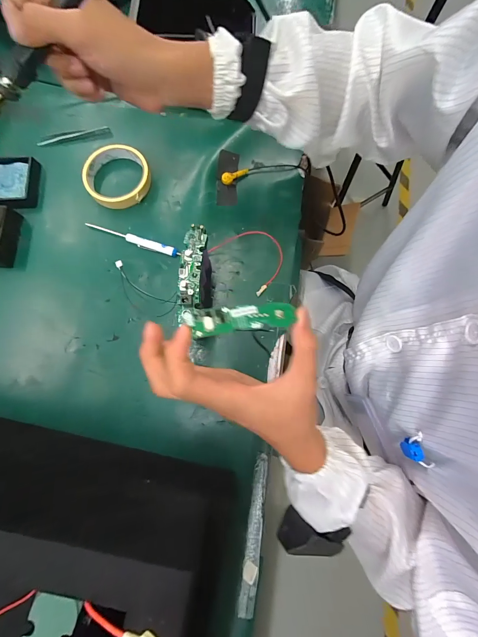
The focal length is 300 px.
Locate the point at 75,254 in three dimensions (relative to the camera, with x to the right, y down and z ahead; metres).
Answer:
(-0.225, -0.089, 0.418)

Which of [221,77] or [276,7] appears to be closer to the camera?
[221,77]

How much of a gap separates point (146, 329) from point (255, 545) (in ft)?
0.934

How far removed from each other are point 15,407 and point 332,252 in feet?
3.316

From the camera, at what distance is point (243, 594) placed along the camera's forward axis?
32.4 centimetres

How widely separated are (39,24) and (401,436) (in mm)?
463

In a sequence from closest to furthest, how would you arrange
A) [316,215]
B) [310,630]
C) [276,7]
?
[276,7]
[316,215]
[310,630]

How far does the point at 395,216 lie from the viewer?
3.962 feet

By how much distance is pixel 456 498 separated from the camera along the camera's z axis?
24.0 cm

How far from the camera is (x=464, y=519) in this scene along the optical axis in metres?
0.226

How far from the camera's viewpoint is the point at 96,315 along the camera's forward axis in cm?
39.6

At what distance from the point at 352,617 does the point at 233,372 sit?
65.66 inches

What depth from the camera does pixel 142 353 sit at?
21.5 cm

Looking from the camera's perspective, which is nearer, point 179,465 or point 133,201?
point 179,465

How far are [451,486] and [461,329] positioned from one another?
0.129 meters

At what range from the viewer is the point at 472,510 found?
0.225 m

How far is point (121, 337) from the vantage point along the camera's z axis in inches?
15.29

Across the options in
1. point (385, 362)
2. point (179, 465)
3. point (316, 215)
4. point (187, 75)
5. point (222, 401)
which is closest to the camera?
point (222, 401)

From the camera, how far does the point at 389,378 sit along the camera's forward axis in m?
0.349

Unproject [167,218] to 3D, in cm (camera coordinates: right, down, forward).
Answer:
(-10.1, -14.1, 42.7)

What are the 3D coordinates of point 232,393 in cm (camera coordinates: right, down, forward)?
(-0.4, 5.2, 21.0)

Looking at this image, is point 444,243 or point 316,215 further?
point 316,215

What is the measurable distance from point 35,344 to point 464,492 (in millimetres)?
477
